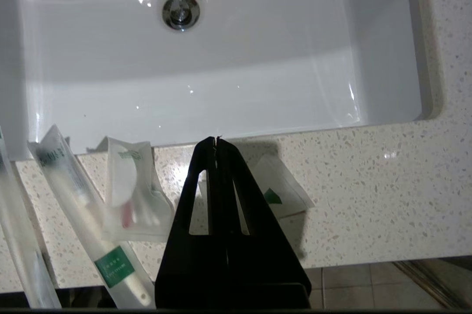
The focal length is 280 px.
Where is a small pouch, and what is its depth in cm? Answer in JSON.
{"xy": [130, 191], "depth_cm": 26.1}
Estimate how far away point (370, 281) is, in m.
1.075
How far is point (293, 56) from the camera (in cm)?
41.8
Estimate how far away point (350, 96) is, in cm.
40.0
